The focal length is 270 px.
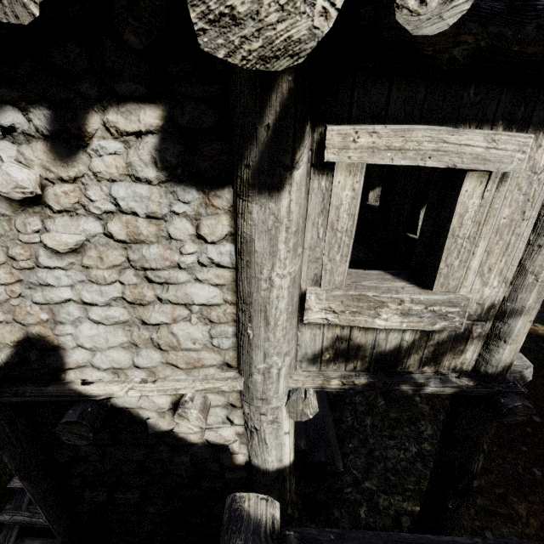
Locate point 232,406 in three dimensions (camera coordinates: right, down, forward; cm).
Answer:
(-39, 133, 268)

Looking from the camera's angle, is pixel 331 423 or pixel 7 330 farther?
pixel 331 423

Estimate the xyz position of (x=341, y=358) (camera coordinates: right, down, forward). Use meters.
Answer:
(0.67, 0.83, 2.62)

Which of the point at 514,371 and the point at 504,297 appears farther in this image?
the point at 514,371

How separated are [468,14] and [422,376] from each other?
106 inches

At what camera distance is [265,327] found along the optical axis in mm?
2176

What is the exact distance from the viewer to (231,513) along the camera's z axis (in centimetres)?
183

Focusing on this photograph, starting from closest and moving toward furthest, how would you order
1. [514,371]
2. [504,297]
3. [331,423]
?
1. [504,297]
2. [514,371]
3. [331,423]

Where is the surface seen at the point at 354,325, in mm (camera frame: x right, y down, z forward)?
(721, 462, 2367)

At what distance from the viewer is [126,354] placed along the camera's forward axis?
2.46 m

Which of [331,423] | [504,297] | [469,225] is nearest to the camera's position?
[469,225]

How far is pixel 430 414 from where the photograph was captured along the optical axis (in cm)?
632

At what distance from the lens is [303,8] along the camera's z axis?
3.06 feet

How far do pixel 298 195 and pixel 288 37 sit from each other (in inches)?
36.2

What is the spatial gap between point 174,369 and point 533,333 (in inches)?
374

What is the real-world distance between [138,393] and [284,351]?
1.42 metres

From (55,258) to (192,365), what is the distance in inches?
55.8

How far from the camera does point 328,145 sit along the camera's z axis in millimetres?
1821

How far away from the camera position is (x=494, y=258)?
2.19m

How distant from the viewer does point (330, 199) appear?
6.68ft

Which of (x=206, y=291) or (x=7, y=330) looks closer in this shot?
(x=206, y=291)

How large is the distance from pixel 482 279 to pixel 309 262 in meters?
1.44

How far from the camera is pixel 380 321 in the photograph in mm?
2342
